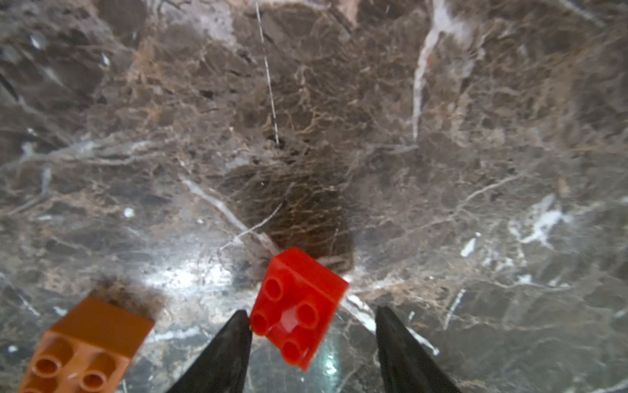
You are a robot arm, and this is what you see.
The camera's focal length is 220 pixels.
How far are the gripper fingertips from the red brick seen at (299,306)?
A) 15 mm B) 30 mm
A
